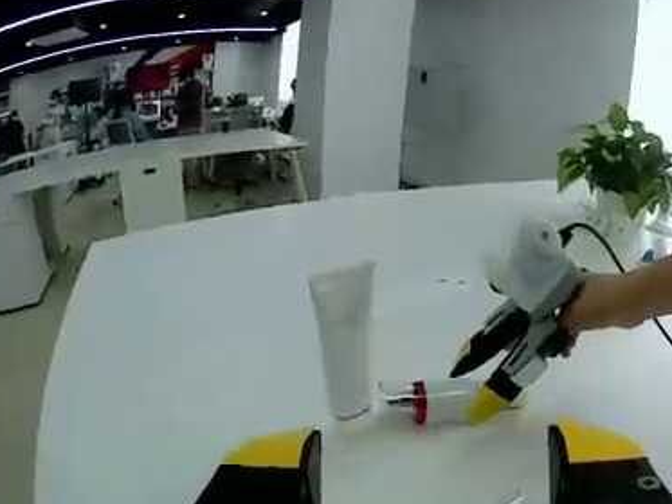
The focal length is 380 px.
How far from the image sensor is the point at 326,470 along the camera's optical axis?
322 millimetres

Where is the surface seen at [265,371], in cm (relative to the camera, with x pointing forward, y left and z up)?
(45.9, 9.3, -14.7)

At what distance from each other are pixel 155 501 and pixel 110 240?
0.767 m

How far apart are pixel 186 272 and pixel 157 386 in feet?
1.037

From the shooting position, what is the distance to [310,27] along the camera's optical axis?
2.557 m

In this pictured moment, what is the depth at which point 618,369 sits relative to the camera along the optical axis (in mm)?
392

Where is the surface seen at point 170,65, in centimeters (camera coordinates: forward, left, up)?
(391.1, 213.1, 217.9)

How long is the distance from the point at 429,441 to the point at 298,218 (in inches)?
28.31

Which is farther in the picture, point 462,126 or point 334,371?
point 462,126

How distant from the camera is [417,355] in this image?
476mm

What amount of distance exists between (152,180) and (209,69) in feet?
16.332

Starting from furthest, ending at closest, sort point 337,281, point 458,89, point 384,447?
point 458,89, point 384,447, point 337,281

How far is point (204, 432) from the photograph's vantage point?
1.198 feet

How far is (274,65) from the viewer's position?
5.663 m

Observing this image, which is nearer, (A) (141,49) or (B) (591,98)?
(B) (591,98)

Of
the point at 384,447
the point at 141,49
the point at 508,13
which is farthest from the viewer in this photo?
the point at 141,49

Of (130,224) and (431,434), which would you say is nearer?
(431,434)

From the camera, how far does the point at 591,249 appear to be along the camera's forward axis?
77.4 cm

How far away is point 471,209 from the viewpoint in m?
1.060

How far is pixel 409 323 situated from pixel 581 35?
2.569 m

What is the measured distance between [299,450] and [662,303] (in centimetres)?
32.0

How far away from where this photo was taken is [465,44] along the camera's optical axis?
282.1cm

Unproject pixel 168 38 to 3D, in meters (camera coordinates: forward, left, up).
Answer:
(5.574, 3.231, 3.685)
